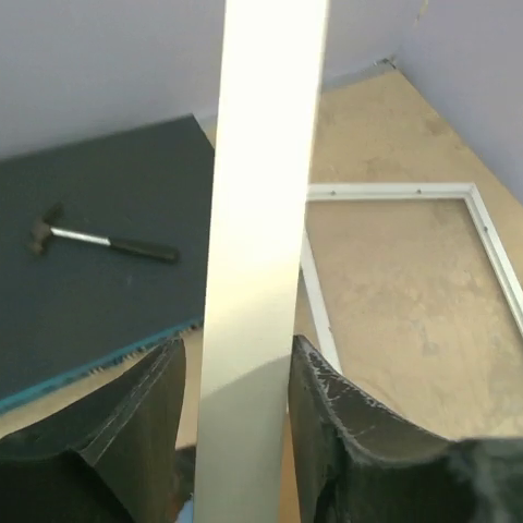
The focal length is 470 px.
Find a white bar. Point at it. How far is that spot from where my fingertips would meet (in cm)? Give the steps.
Where the fingertips would meet: at (236, 345), depth ≈ 14.8 cm
White bar: at (275, 27), depth ≈ 11.9 cm
Ahead = object depth - fingertip depth = 11.9 - 14.8 = -2.9 cm
Right of the fingertips ≈ 1.1 cm
Down from the fingertips ≈ -8.6 cm
Straight-line distance = sqrt(ahead^2 + right^2 + down^2) = sqrt((-2.9)^2 + 1.1^2 + (-8.6)^2) = 9.1 cm
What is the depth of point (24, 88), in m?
0.528
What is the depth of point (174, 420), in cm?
13.3
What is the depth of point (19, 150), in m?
0.593
